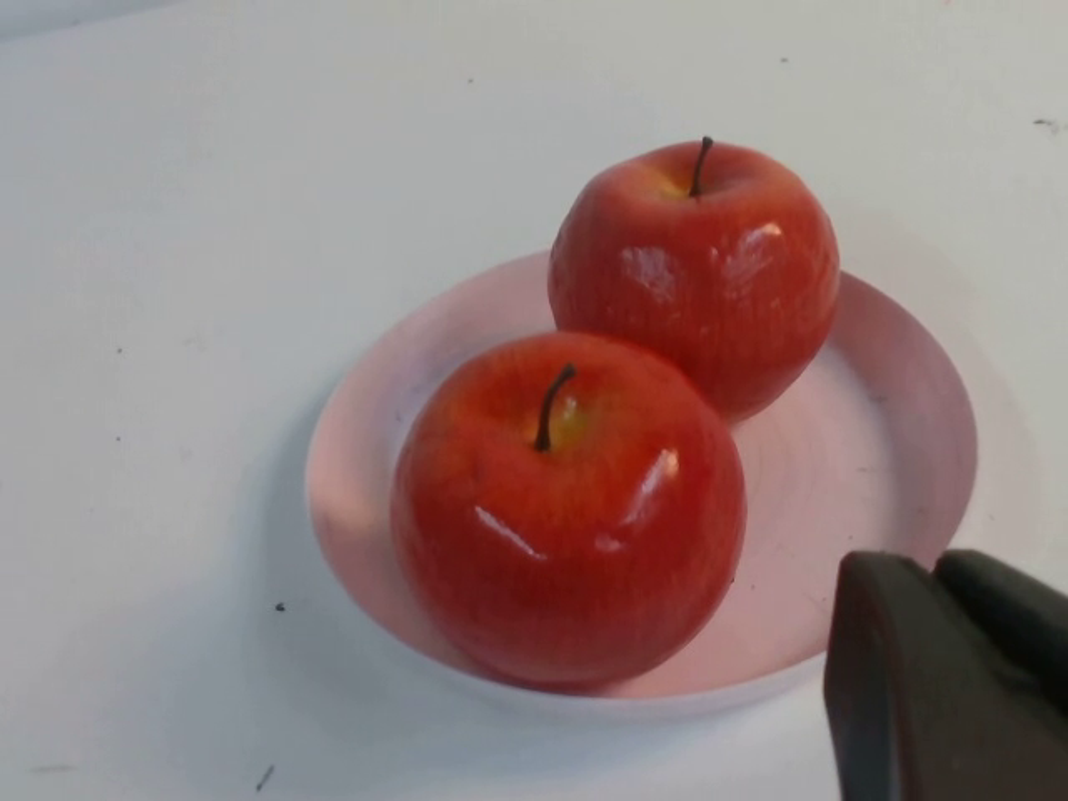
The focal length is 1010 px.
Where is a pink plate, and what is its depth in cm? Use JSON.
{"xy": [858, 459], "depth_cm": 29.0}
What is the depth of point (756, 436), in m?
0.302
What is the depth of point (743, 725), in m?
0.239
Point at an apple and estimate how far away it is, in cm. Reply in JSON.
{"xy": [569, 499], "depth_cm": 20.8}
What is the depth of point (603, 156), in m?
0.441
